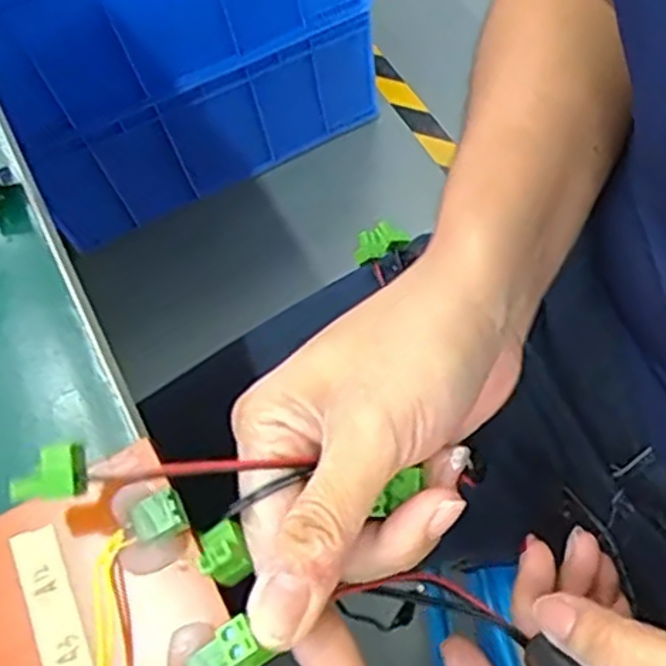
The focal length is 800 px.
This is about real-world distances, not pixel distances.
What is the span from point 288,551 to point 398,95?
112.3 centimetres

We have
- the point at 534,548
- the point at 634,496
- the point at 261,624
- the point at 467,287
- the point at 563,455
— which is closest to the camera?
the point at 261,624

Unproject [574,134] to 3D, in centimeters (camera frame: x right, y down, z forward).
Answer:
(10.1, -8.3, 32.1)

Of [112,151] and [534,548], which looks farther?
[112,151]

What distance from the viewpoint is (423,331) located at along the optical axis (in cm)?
25.3

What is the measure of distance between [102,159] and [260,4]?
286mm

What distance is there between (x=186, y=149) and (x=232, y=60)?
153 mm

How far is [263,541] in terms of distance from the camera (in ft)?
0.820

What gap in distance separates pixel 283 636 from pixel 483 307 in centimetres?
11.5

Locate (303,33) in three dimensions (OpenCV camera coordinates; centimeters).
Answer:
(-3.9, -40.0, 106.1)

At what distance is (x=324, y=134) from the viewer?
1.240 meters

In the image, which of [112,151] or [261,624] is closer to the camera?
[261,624]

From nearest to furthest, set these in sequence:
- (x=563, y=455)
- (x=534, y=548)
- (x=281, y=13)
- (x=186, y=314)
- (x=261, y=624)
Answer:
(x=261, y=624) → (x=534, y=548) → (x=563, y=455) → (x=281, y=13) → (x=186, y=314)

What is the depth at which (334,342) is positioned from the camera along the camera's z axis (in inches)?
10.38

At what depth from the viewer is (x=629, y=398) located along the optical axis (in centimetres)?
35.3

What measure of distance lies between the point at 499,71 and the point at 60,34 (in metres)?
0.718

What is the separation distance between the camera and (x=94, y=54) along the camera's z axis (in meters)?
0.958

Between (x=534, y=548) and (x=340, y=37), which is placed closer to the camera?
(x=534, y=548)

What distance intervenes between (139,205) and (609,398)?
93.3 cm

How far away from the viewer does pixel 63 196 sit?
1092 mm

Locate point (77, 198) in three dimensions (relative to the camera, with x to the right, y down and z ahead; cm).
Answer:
(-33.2, -18.0, 110.5)

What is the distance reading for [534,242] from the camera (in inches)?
11.56

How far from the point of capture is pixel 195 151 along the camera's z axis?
1.148 meters
